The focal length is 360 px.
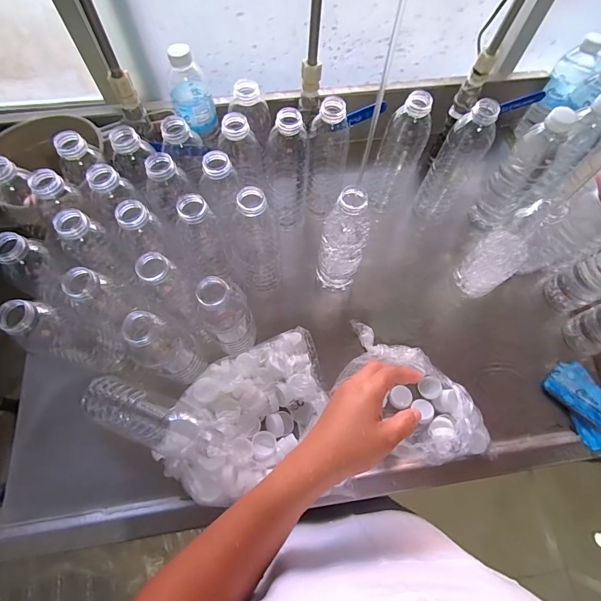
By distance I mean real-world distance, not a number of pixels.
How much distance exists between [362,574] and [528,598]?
11.4cm

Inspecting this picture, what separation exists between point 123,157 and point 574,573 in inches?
69.01

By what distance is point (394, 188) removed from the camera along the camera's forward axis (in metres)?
0.61

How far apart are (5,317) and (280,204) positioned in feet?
1.32

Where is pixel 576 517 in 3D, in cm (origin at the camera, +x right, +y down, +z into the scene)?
(95.0, 74.6, 122.9)

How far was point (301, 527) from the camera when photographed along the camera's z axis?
426mm

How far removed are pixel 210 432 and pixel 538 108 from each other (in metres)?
0.78

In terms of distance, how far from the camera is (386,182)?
60.6 centimetres

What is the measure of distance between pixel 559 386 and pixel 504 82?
0.54m

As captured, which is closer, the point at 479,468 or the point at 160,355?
the point at 160,355

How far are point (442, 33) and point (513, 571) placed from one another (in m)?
1.55

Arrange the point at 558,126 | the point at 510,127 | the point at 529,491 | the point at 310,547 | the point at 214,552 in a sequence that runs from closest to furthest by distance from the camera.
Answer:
the point at 214,552 → the point at 310,547 → the point at 558,126 → the point at 510,127 → the point at 529,491

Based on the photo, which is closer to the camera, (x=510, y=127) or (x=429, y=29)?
(x=429, y=29)

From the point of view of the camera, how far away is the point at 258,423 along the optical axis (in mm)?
469

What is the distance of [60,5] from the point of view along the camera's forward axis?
49.8 cm

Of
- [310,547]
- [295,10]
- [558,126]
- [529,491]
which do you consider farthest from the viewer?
[529,491]

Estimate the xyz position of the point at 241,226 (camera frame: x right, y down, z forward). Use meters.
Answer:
(-0.089, -0.112, 0.538)

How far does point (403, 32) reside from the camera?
616mm

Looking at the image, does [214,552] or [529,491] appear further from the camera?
[529,491]

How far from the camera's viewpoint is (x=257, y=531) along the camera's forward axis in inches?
11.25

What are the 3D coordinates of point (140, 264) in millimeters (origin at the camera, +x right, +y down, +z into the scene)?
(-162, -37, 362)

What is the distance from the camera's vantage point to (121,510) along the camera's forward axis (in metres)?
0.46

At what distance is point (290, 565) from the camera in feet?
1.02
